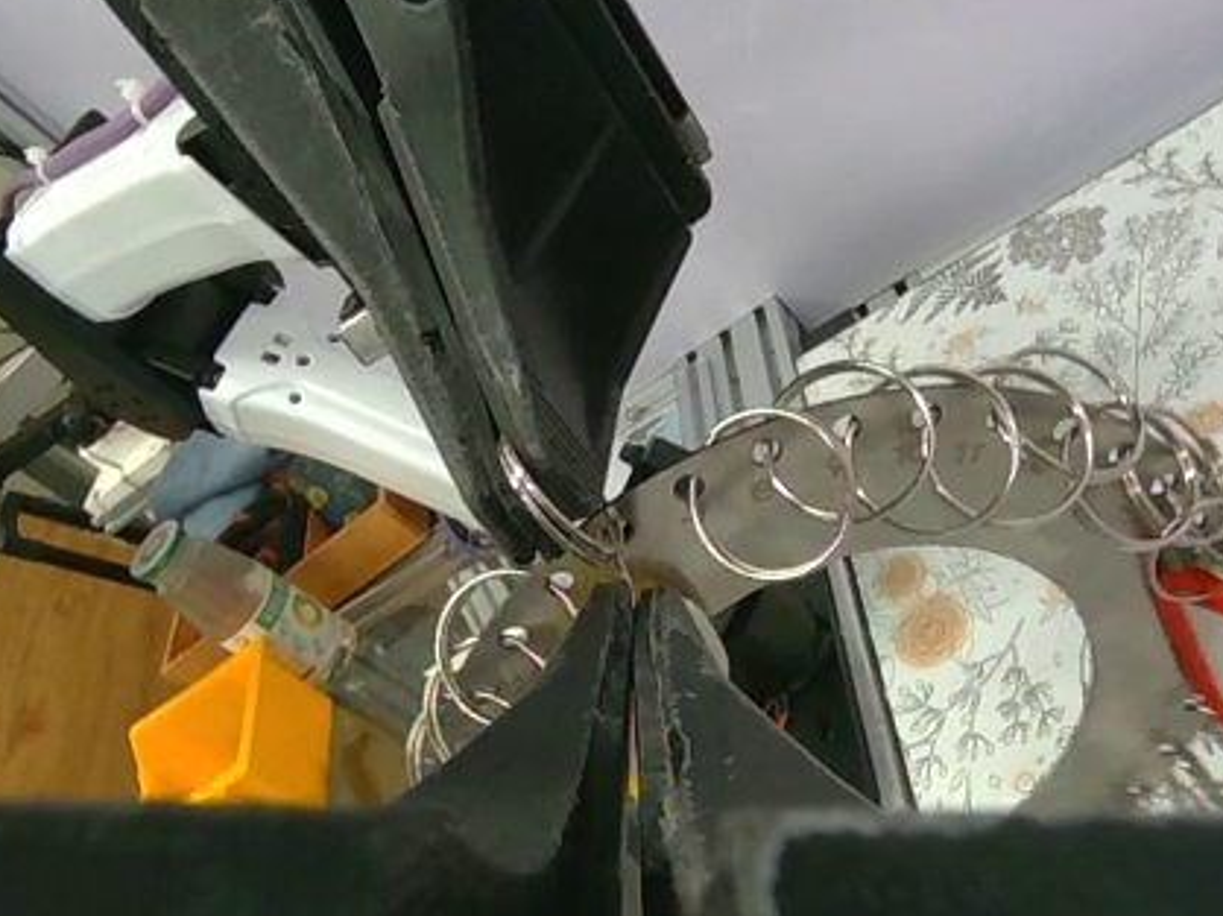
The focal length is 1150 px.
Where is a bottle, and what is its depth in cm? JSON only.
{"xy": [220, 592], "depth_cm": 80.9}
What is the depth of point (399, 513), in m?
0.892
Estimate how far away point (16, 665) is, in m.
2.126
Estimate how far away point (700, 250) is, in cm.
79.3
